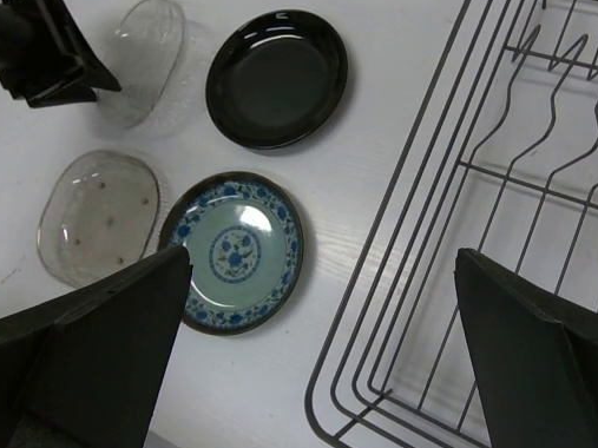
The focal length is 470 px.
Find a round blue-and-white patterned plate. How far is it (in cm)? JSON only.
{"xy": [237, 224], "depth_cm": 43.6}
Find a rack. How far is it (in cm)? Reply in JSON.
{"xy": [552, 157], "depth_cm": 37.3}
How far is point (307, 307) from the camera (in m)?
0.40
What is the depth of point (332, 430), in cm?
37.1
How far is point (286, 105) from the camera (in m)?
0.45
